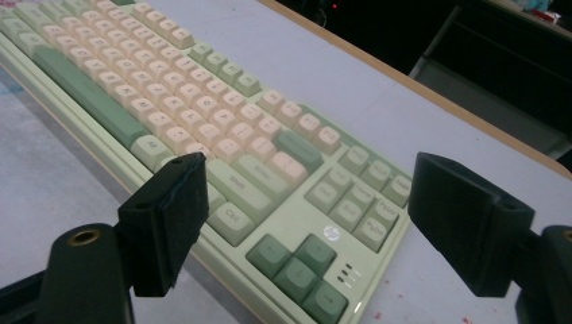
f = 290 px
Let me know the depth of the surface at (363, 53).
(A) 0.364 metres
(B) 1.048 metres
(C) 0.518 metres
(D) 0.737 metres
(C)

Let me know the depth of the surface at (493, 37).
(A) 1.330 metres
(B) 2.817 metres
(A)

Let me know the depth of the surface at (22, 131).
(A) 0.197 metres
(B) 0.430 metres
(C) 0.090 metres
(A)

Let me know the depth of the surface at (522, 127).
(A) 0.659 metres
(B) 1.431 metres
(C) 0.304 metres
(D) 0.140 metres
(B)

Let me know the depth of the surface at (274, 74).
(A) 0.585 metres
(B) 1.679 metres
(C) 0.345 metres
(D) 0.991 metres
(C)

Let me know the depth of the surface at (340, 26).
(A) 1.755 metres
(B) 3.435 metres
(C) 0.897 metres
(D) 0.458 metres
(A)

